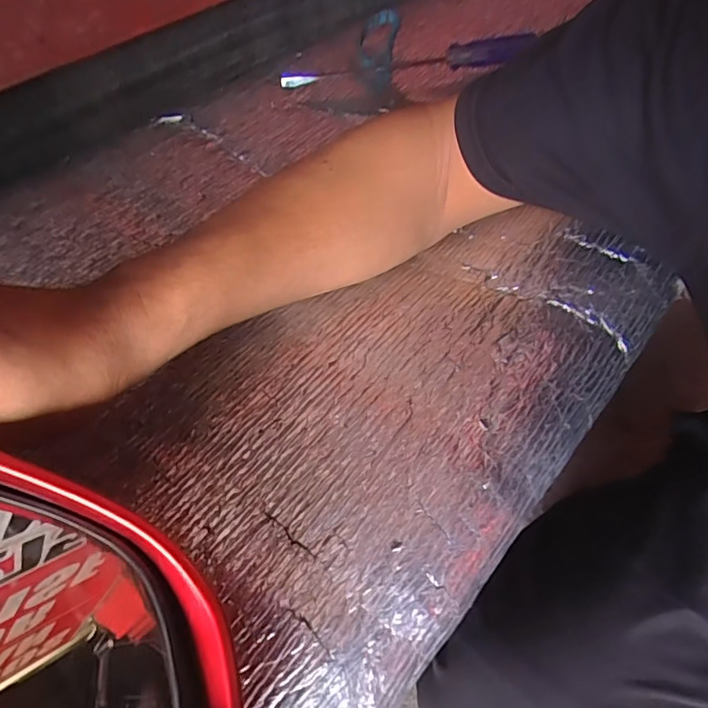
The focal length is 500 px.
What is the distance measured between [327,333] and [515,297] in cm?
11.9

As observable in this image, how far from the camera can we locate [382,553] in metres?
0.227

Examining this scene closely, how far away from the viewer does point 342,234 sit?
0.285 meters

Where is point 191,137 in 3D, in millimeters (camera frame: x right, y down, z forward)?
(-138, -184, 421)

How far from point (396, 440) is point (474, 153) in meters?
0.173

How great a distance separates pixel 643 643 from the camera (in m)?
0.299

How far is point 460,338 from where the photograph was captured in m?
0.295

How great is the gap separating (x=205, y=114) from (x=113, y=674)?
0.424 m

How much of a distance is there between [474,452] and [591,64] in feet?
0.645

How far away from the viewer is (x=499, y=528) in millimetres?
239

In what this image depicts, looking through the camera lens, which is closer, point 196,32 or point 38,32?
point 38,32

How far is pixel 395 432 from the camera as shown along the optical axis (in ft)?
0.861

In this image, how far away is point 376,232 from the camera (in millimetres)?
297

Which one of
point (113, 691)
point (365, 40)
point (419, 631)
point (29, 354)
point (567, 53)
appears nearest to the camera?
point (29, 354)

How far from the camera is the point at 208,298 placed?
0.243 meters

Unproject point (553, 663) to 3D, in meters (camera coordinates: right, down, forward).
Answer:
(0.118, 0.182, 0.292)

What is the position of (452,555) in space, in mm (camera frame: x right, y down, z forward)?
(45, 93, 229)

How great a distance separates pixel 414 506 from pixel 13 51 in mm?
392

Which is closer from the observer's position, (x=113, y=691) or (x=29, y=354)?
(x=29, y=354)

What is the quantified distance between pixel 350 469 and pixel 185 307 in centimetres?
11.4

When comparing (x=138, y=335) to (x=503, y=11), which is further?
(x=503, y=11)

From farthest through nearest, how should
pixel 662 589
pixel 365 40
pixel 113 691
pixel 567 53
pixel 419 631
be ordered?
1. pixel 365 40
2. pixel 662 589
3. pixel 113 691
4. pixel 567 53
5. pixel 419 631

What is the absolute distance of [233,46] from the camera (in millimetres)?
569
